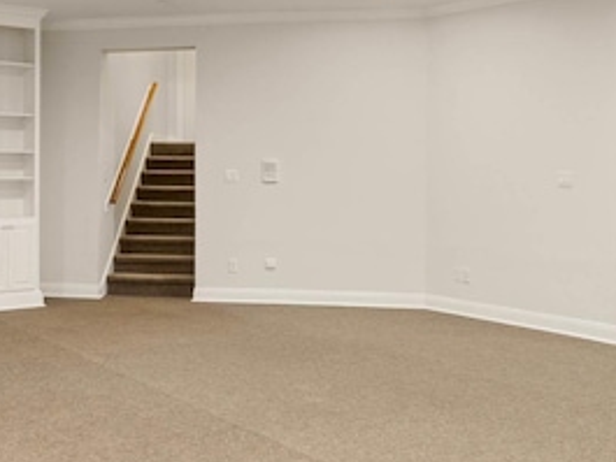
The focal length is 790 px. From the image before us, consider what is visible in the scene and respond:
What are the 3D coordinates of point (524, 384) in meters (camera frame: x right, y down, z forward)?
(1.24, 0.89, 5.03)

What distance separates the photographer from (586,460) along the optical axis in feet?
12.3

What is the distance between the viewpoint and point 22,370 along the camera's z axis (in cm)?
478

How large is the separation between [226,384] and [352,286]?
9.84 feet

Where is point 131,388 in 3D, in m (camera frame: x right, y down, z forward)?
(-1.02, 0.91, 4.50)

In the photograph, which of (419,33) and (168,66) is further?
(168,66)

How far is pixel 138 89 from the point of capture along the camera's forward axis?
399 inches

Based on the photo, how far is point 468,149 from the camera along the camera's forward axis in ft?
23.5

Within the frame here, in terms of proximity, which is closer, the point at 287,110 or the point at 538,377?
the point at 538,377

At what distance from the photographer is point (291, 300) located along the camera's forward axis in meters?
7.53

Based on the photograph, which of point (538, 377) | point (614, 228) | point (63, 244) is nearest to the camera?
point (538, 377)

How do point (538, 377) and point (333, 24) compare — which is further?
point (333, 24)

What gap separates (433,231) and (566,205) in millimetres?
1220

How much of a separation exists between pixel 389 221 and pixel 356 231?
1.00 feet

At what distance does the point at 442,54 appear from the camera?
287 inches

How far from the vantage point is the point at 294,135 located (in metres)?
7.44

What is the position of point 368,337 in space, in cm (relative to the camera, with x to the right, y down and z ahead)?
(42, 79, 617)

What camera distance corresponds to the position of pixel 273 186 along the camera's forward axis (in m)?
7.49

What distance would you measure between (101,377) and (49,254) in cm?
322

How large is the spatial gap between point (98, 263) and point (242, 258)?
1.44m

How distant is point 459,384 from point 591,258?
213cm

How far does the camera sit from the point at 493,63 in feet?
22.8

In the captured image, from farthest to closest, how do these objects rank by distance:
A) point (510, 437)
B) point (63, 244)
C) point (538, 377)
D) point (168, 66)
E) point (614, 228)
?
point (168, 66) → point (63, 244) → point (614, 228) → point (538, 377) → point (510, 437)
